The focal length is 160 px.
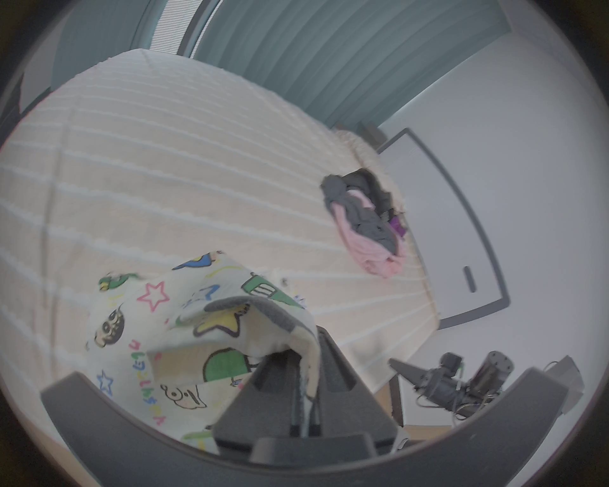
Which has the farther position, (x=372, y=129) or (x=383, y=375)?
(x=372, y=129)

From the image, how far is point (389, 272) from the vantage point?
0.529m

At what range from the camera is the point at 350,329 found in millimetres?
348

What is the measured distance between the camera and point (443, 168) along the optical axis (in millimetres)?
853

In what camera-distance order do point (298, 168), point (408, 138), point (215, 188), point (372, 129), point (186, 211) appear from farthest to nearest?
point (372, 129) → point (408, 138) → point (298, 168) → point (215, 188) → point (186, 211)

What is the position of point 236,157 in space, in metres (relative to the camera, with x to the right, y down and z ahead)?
(-0.167, -0.213, 0.360)

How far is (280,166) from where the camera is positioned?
45.4 centimetres

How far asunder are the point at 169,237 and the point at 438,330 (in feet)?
4.095

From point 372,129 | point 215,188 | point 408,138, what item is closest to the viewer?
point 215,188

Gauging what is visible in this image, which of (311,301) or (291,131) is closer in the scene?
(311,301)

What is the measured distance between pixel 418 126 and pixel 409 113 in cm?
21.1

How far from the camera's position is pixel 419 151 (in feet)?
3.285

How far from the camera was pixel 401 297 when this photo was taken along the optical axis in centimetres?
57.6

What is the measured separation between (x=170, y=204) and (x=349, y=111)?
1.706m

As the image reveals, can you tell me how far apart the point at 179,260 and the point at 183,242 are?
3.0cm

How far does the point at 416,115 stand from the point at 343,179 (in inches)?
50.63

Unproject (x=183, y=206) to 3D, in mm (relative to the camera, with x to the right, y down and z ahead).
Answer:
(-203, -62, 236)

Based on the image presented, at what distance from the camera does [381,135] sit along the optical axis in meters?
1.302

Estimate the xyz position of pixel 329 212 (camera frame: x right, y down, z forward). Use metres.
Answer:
(0.076, -0.095, 0.498)

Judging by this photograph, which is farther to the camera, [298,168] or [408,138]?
[408,138]

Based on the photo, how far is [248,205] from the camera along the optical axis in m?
0.323

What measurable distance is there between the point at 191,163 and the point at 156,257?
8.18 inches

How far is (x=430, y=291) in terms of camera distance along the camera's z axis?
82.7cm
